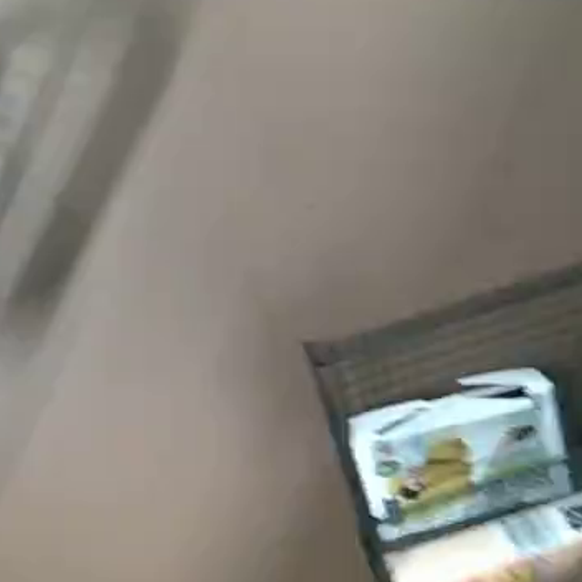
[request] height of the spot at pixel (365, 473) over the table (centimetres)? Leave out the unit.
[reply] 5.0
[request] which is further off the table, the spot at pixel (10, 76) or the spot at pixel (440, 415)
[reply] spot at pixel (440, 415)
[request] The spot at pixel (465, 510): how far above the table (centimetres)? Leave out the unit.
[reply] 5.7
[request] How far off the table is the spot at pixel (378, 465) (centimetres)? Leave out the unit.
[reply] 5.2
